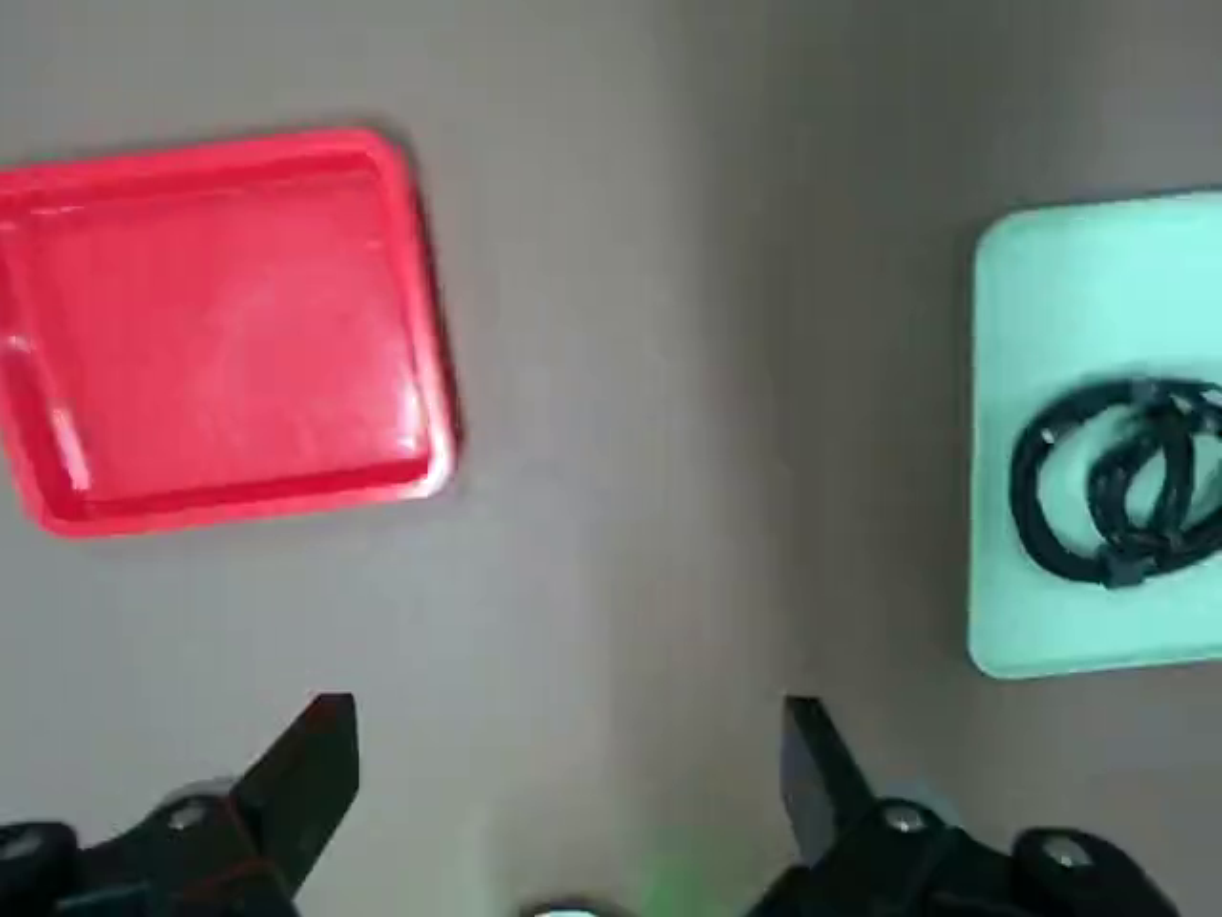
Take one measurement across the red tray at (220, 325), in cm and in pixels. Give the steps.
Actual span ≈ 26.6 cm
Edges: (195, 146), (242, 517)
Span in pixels = √((242 − 195)² + (517 − 146)²) = 374 px
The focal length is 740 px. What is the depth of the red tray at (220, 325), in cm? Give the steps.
Depth = focal length × actual span ÷ span in pixels = 740 × 26.6 ÷ 374 = 52.6 cm
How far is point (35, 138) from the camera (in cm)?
51.8
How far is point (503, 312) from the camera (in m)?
0.55
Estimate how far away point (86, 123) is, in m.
0.52
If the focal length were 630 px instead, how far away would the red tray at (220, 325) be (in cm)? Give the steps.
Depth = focal length × actual span ÷ span in pixels = 630 × 26.6 ÷ 374 = 44.8 cm
